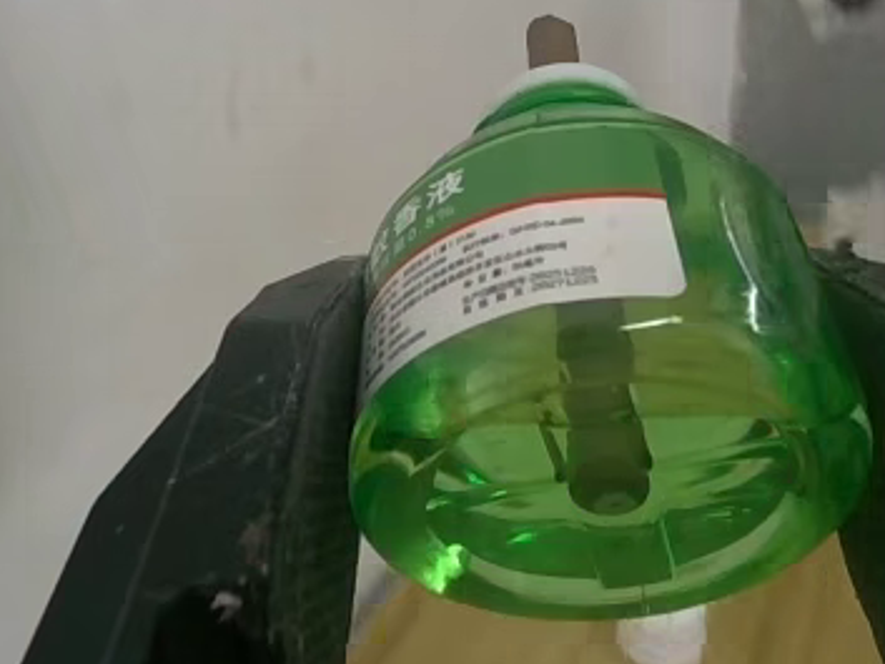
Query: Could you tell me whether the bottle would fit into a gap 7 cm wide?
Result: yep
